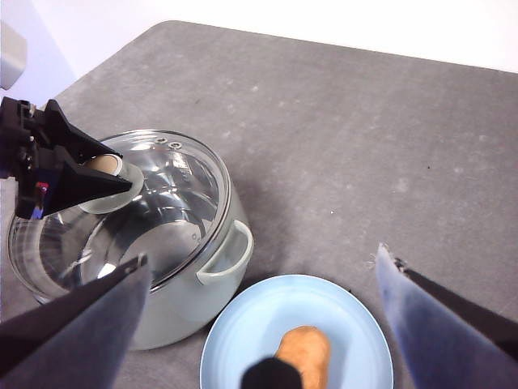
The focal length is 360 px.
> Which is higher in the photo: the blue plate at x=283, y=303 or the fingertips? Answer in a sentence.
The fingertips are higher in the photo.
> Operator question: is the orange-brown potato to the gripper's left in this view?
No.
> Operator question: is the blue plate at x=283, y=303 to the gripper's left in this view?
No.
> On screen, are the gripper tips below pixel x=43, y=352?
No.
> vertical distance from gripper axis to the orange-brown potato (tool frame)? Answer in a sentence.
Moving 202 millimetres down aligns it.
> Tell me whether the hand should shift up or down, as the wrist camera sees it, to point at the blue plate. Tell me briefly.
In the picture, down.
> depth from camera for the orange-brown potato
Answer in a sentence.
The camera is 364 millimetres from the orange-brown potato.
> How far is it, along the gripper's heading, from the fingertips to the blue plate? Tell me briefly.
250 millimetres along the approach axis.
